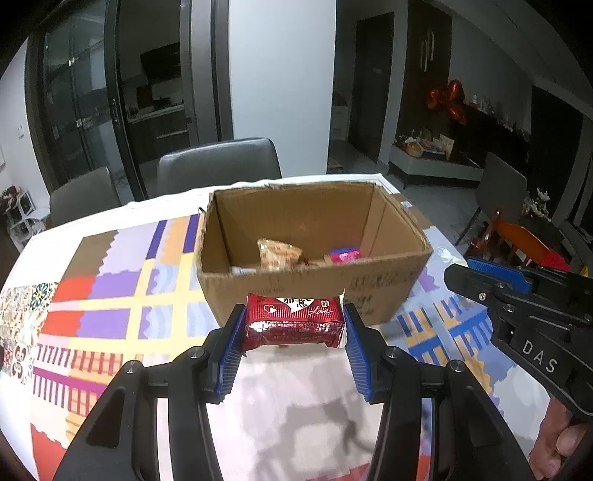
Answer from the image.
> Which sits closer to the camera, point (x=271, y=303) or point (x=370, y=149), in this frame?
Point (x=271, y=303)
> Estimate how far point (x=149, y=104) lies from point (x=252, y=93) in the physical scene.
279.3 centimetres
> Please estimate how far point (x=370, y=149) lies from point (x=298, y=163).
185.9 centimetres
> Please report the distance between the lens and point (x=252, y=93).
103.1 centimetres
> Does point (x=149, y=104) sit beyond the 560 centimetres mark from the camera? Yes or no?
No
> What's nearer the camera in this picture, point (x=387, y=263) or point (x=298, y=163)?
Point (x=387, y=263)
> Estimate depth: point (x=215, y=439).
18.8 centimetres
